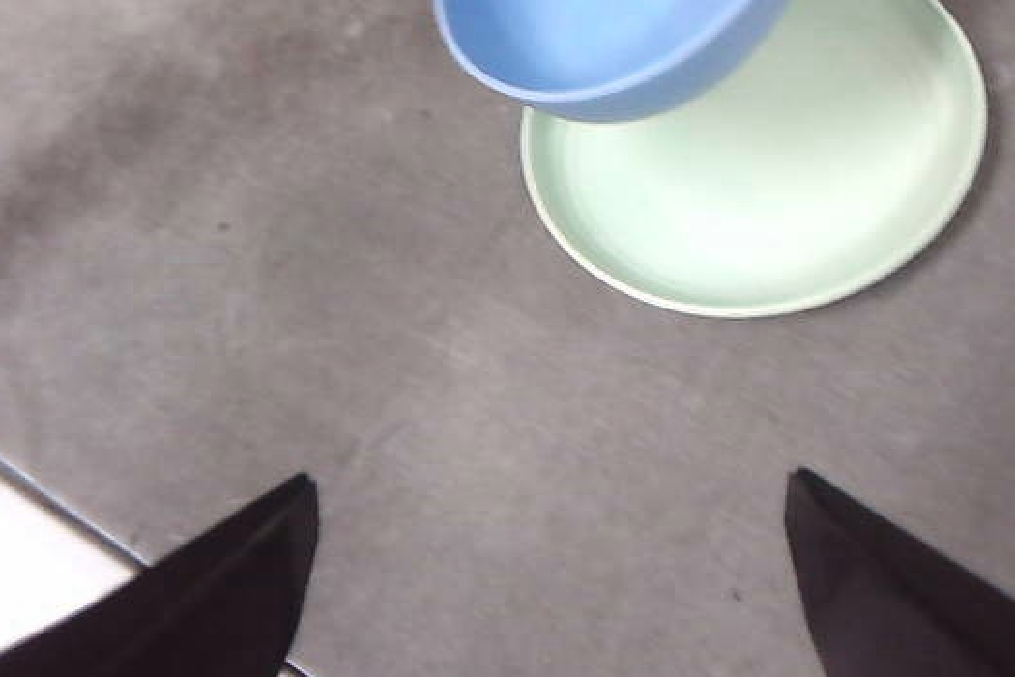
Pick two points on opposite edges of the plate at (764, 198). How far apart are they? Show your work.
Real size ≈ 19.0 cm
Opposite edges: (582, 265), (967, 39)
Size in the image = sqrt((967 - 582)^2 + (265 - 39)^2) = 446 px
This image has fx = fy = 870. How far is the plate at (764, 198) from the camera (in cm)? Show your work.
Depth = focal length * real size / size in the image = 870 * 19.0 / 446 = 37.1 cm
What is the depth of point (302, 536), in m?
0.12
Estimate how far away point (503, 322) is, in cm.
40.1
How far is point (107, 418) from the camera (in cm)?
42.7
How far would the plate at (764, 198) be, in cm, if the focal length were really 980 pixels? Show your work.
Depth = focal length * real size / size in the image = 980 * 19.0 / 446 = 41.7 cm
